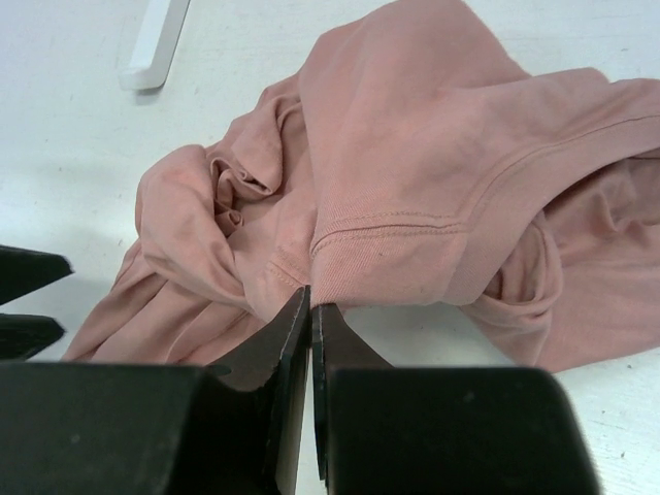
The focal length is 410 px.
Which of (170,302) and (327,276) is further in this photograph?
(170,302)

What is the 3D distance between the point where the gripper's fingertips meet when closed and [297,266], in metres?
0.038

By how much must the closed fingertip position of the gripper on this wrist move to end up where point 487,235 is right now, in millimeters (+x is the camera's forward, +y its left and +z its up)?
(23, -73, 24)

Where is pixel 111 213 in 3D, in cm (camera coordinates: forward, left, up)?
(36.6, 19.9, 3.6)

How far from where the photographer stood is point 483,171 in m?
0.169

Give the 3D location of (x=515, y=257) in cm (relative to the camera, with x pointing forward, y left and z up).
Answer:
(18.4, -8.5, -0.2)

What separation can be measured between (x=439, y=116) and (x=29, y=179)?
1.451ft

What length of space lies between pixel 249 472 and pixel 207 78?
371 mm

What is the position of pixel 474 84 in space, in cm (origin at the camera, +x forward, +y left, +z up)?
(19.0, -6.8, 8.0)

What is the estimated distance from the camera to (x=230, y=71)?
13.86 inches

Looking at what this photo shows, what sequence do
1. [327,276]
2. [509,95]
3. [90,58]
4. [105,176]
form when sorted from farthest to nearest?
[90,58] → [105,176] → [509,95] → [327,276]

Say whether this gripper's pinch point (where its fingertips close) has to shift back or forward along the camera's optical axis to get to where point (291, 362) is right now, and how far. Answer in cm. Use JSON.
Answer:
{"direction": "back", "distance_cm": 6.7}

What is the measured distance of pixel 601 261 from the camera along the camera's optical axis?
0.188m

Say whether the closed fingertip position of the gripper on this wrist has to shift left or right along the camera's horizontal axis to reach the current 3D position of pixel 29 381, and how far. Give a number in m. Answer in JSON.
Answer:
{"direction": "left", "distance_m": 0.019}

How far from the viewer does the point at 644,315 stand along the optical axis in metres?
0.182

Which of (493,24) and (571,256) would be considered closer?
(571,256)

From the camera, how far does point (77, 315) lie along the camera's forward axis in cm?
35.4

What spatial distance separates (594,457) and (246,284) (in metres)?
0.197

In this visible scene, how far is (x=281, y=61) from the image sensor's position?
1.097 ft

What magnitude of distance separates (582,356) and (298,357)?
16.7 cm

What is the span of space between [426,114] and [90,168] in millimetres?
352

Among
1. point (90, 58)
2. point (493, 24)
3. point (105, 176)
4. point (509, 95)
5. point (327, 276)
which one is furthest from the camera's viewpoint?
point (90, 58)

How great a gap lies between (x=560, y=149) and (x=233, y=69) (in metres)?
0.280

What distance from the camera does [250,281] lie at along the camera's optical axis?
20.1 centimetres

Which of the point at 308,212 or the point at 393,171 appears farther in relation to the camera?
the point at 308,212

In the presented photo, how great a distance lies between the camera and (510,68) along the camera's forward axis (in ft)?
0.666

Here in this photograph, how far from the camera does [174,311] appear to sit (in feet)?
0.920
